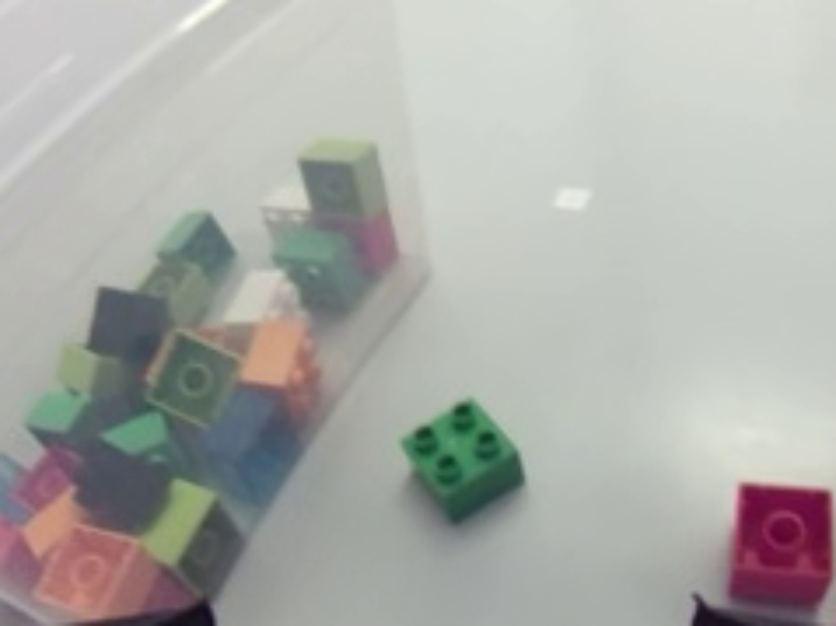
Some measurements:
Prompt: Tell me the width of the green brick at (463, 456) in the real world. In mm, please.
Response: 32

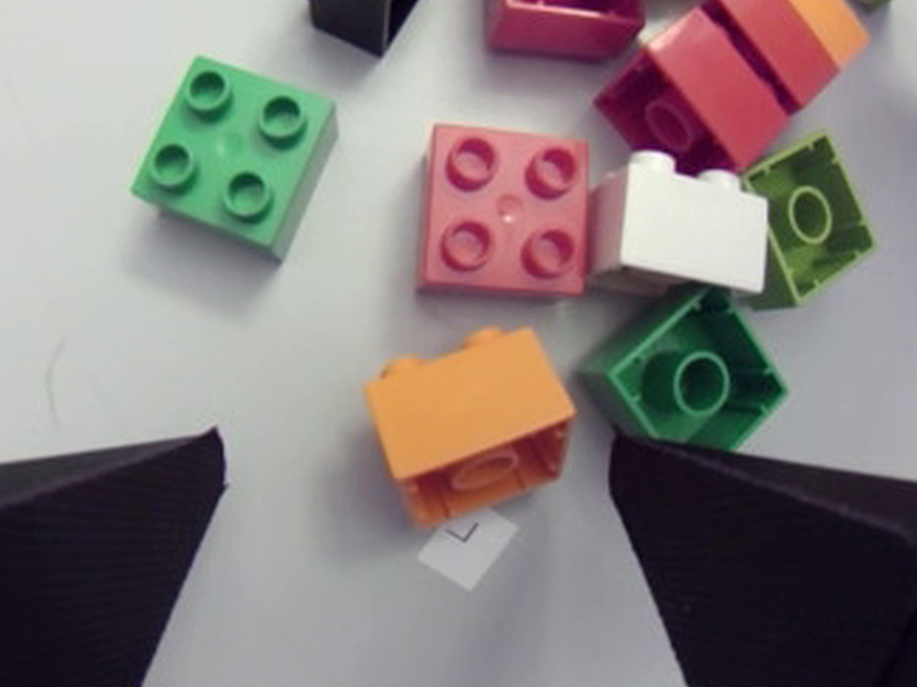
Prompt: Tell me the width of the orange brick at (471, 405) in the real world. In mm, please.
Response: 31

